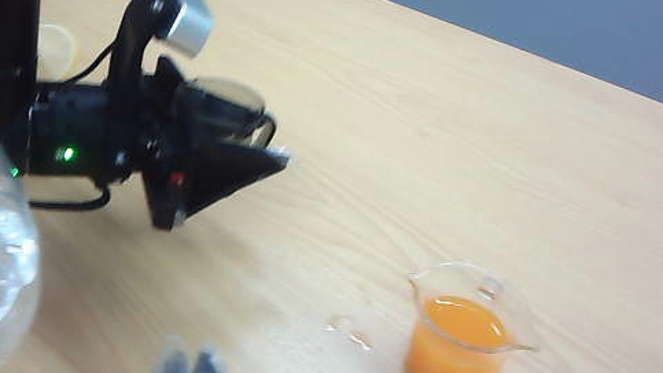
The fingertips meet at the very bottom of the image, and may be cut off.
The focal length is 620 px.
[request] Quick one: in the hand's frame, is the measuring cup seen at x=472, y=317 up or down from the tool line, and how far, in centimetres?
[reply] 19.3 down
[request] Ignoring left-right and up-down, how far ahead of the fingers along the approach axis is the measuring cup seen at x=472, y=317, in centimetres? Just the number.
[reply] 18.1
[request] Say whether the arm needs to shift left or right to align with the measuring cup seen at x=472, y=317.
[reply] right
